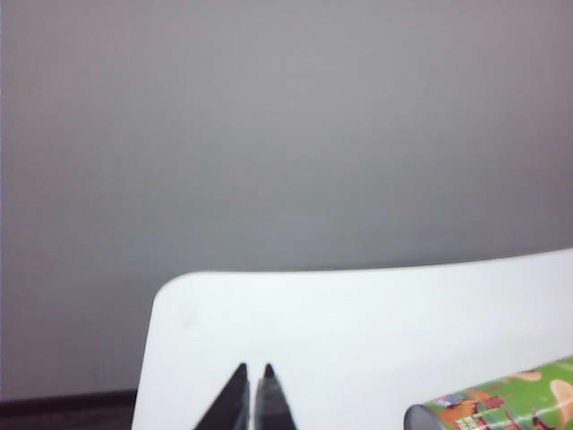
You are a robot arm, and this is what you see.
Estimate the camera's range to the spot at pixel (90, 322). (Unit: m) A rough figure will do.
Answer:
About 0.93 m.
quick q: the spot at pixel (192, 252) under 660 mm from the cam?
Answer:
No.
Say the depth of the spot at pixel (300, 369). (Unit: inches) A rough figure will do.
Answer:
About 15 in.
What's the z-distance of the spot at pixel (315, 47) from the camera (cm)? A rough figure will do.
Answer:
About 69 cm.
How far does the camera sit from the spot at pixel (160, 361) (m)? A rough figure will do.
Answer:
About 0.40 m.
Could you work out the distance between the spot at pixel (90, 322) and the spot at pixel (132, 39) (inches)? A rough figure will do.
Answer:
About 25 in.
